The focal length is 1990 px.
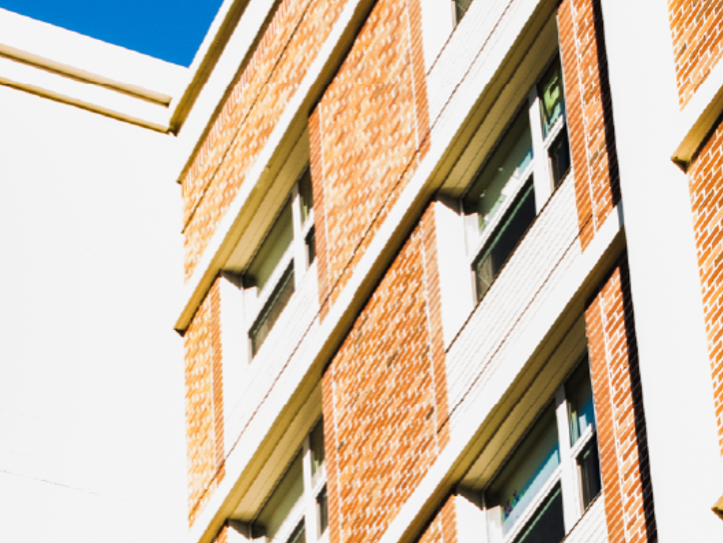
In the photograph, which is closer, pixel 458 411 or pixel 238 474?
pixel 458 411

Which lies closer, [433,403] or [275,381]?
[433,403]

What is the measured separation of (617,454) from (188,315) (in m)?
10.0

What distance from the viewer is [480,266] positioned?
18303mm

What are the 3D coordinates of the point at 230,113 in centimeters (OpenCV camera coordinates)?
(-158, -191, 2404)

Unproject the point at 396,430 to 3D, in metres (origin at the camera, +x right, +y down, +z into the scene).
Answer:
(0.32, 1.45, 18.04)

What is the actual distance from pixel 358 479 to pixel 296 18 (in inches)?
256

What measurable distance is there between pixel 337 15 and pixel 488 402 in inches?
261

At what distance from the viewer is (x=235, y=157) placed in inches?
922

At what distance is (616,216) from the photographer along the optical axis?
50.8 feet

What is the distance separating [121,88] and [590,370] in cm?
1188

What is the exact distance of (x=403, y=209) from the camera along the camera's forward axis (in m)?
18.9

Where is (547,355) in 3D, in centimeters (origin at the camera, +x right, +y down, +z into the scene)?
(151, 68, 1616)

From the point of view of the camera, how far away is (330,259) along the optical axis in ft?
66.6

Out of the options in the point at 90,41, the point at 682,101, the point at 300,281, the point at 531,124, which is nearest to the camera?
the point at 682,101

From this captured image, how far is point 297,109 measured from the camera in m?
21.9

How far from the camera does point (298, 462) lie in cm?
2065

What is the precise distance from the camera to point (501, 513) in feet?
55.3

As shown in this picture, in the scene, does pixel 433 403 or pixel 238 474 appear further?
pixel 238 474

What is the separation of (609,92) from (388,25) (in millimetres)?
4839

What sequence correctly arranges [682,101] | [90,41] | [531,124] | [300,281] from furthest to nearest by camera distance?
[90,41] → [300,281] → [531,124] → [682,101]

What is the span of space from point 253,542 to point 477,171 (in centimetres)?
508

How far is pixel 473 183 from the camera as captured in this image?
18700mm
